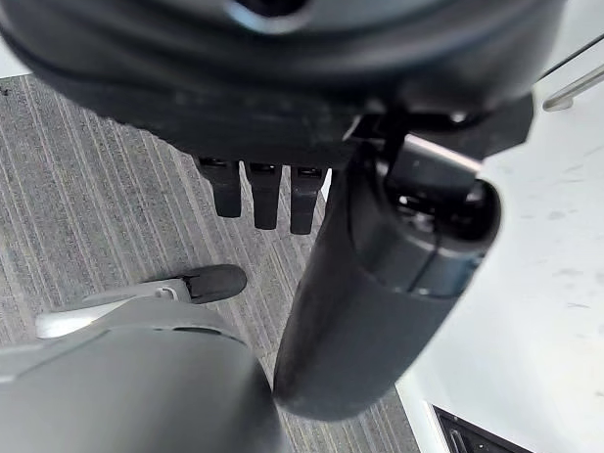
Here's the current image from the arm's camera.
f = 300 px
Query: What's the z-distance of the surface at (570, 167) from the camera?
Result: 226 mm.
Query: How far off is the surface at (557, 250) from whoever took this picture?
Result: Estimated at 255 mm.
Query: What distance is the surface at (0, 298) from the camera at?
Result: I'd estimate 505 mm.
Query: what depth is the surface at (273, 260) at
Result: 639 mm or so.
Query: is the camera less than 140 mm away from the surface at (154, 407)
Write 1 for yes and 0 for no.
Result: 1
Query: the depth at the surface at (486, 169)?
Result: Maybe 296 mm.
